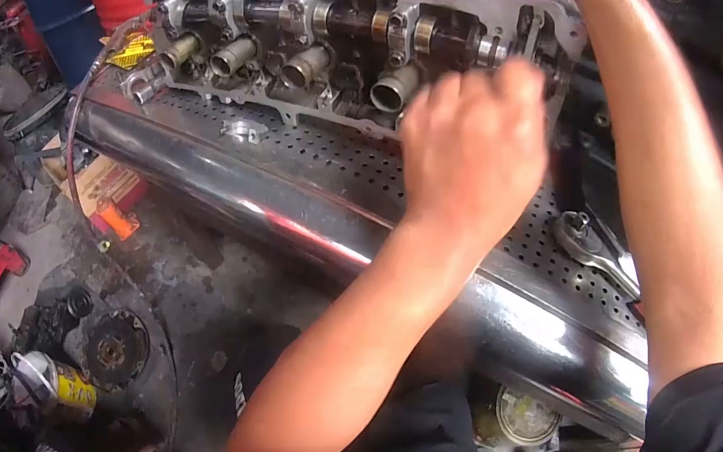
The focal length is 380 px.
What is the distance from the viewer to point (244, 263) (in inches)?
40.65

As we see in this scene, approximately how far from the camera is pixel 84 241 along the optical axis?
3.507 ft

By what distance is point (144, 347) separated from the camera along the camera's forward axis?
0.846 meters

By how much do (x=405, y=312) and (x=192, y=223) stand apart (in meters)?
0.772

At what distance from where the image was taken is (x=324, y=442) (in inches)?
9.40

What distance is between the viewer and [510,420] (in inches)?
25.15

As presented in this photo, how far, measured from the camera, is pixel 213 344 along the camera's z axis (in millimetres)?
884

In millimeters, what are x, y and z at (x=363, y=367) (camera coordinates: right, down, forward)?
(2, 91, 235)

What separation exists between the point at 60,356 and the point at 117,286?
289 millimetres

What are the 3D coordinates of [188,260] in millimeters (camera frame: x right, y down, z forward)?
(-501, 90, 1019)

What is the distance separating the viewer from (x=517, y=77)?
195 mm

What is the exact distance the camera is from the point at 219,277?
3.303 ft

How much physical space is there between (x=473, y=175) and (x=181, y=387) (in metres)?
0.907

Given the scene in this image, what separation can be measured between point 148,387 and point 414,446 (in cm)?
70.1

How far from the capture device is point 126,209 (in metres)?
1.100

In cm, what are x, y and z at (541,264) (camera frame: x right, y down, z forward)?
(17.2, 3.2, 33.5)
